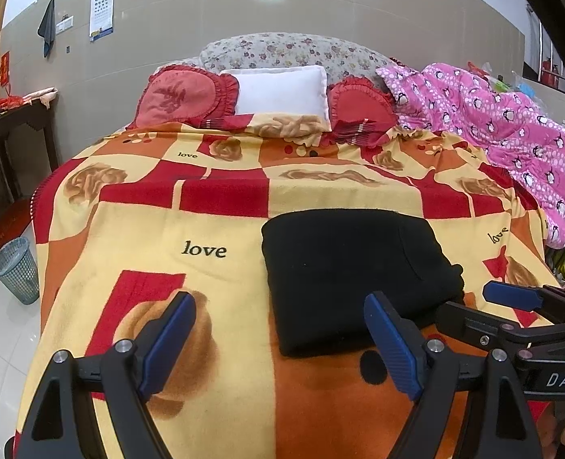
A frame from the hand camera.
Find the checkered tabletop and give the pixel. not in the image
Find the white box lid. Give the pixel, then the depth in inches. not in this picture
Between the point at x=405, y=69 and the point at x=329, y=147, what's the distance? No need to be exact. 23 in
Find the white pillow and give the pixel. x=280, y=92
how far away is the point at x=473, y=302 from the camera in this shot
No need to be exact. 9 in
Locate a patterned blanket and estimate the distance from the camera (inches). x=195, y=213, 12 in
